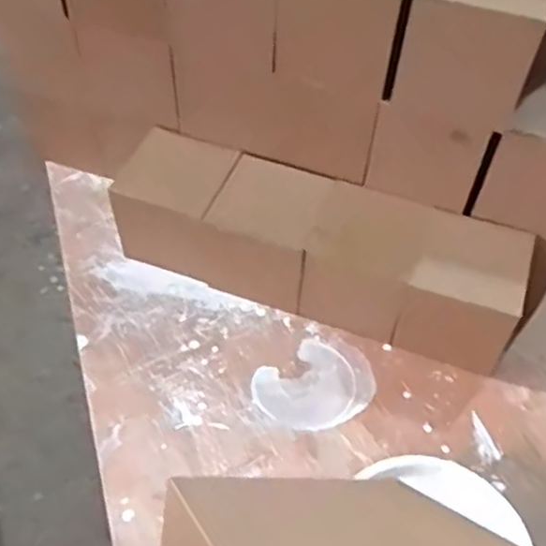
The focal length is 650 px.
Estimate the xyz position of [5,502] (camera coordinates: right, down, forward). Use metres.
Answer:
(-0.524, 0.453, 1.279)

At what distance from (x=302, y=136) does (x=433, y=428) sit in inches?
13.04

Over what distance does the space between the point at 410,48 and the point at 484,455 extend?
0.401 metres

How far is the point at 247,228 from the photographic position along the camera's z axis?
686 millimetres

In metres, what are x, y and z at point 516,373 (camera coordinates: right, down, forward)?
(0.260, 0.108, 0.687)

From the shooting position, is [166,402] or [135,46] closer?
[166,402]

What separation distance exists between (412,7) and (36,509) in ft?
3.798

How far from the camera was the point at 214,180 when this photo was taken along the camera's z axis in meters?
0.703

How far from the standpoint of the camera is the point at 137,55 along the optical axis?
824 mm

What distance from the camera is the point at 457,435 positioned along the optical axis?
2.117 feet

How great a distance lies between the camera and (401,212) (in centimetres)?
69.2

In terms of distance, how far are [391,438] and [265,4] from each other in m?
0.426

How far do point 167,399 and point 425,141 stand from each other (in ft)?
1.223

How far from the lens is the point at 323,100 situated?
662mm

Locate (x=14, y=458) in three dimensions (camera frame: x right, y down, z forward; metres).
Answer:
(-0.519, 0.376, 1.317)

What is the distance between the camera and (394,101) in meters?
0.654

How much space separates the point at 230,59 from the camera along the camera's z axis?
0.665 meters

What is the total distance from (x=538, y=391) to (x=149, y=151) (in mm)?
492

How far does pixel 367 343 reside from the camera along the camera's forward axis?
2.328ft
